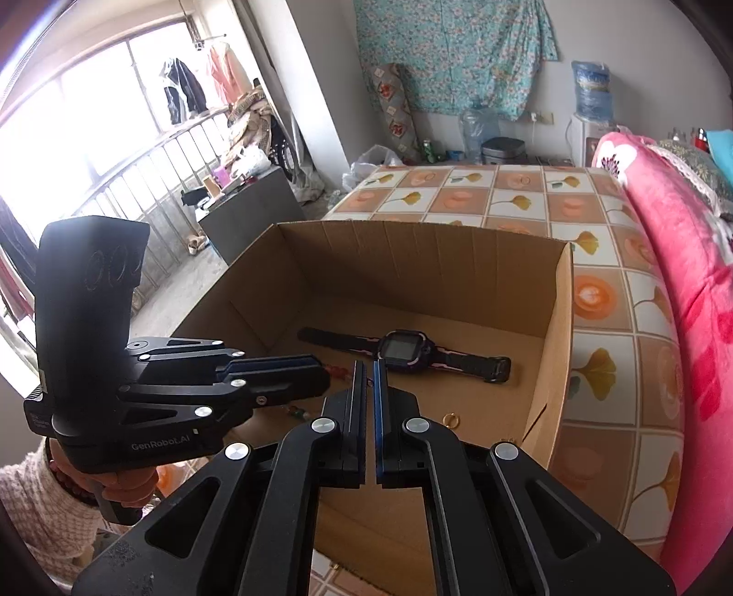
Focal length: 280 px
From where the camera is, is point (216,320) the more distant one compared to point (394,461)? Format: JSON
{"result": true}
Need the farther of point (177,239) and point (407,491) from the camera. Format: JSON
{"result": "point (177,239)"}
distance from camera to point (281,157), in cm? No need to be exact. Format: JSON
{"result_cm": 168}
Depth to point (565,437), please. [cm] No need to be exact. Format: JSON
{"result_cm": 16}
